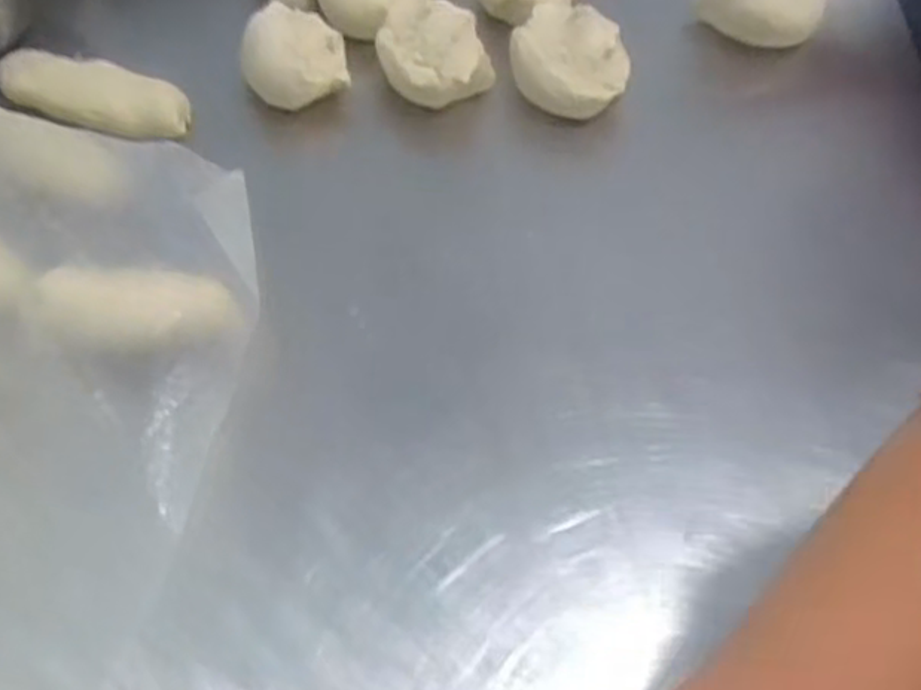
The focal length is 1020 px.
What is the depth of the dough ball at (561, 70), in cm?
65.0
